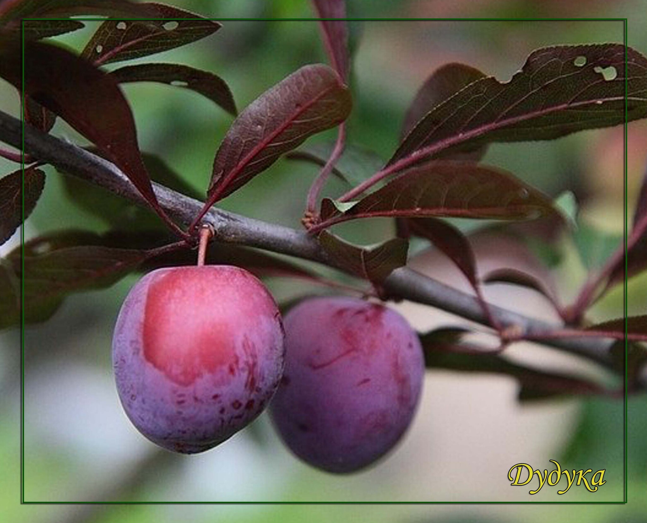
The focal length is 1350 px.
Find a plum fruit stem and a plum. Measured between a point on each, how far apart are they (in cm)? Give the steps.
Plum fruit stem: pixel (204, 242), depth ~ 30.5 cm
Plum: pixel (196, 354), depth ~ 29.5 cm
Offset in the image plane ~ 2.5 cm
Depth offset = 30.5 - 29.5 = 1.0 cm
Distance = sqrt(offset in the image plane**2 + depth offset**2) = sqrt(2.5**2 + 1.0**2) = 2.7 cm
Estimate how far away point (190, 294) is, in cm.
29.7
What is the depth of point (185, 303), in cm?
29.6
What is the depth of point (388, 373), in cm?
37.1
